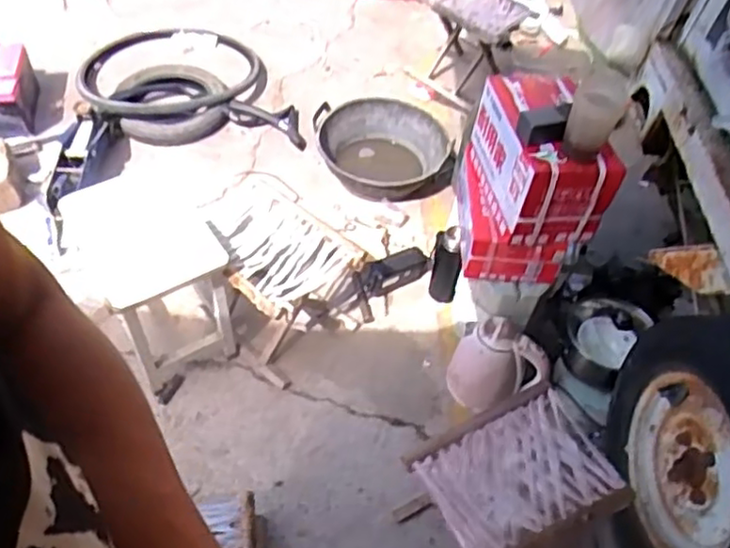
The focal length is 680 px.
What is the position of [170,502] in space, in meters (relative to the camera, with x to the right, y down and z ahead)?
(-0.088, 0.104, 0.309)

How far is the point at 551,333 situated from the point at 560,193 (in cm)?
42.6

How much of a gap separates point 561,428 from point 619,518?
0.868 ft

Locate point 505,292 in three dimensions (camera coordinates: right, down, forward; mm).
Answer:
(308, 40, 1494)

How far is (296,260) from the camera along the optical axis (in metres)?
1.416

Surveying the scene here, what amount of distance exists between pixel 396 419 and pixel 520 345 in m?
0.322

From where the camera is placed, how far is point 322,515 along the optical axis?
1332 millimetres

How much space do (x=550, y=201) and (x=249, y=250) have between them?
621 mm

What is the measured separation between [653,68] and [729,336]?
0.662 metres

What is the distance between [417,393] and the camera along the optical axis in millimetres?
1523

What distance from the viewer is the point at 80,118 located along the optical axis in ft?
6.104

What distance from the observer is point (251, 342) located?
1572 mm

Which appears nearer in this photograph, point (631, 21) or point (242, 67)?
point (631, 21)

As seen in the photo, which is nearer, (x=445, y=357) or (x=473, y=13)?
(x=445, y=357)

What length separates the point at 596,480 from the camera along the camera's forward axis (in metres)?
1.153

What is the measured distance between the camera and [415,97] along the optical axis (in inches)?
88.45

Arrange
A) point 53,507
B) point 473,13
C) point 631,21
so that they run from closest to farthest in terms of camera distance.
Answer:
point 53,507 → point 631,21 → point 473,13

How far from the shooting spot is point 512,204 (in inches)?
53.38

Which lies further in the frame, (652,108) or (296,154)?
(296,154)

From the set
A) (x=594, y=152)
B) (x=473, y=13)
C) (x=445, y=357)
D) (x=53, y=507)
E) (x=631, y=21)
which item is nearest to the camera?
(x=53, y=507)

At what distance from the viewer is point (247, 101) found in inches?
84.50

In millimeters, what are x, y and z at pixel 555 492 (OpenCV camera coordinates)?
(317, 364, 1136)

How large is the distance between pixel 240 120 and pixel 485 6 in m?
0.894
